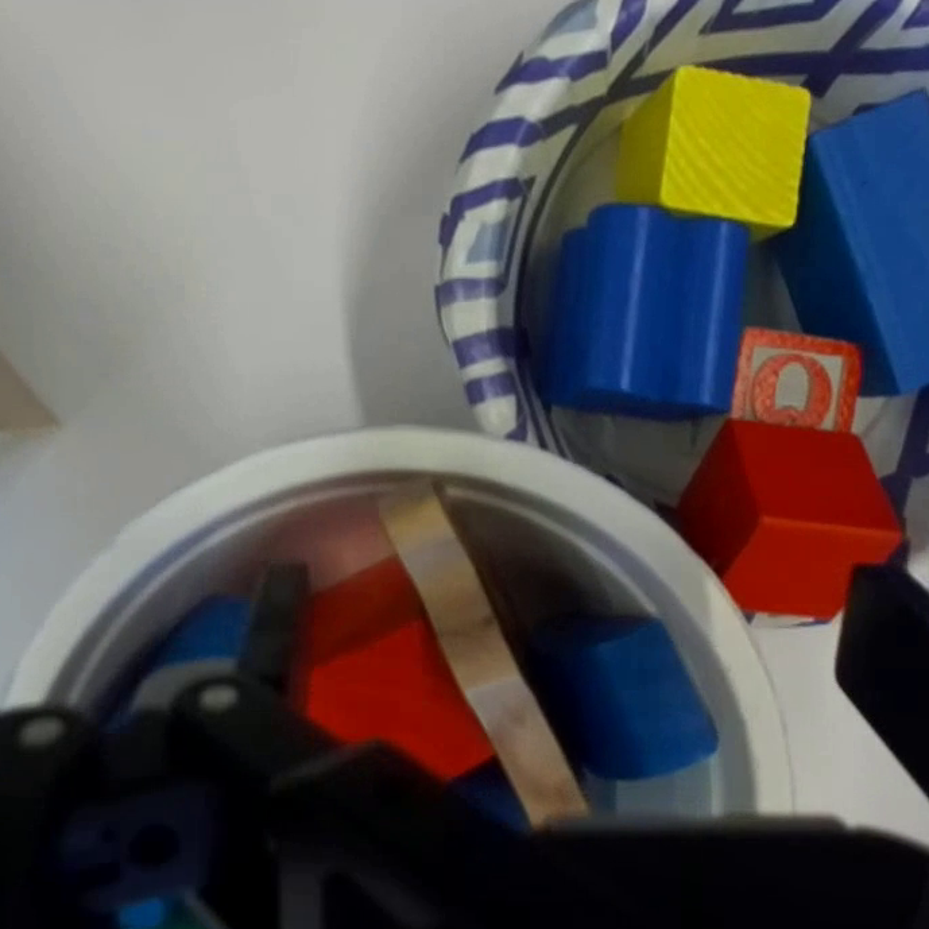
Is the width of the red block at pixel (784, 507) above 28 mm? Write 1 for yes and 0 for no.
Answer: 1
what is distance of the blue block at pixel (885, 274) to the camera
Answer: I'd say 21.4 cm.
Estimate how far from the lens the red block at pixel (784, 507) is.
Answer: The depth is 19.2 cm.
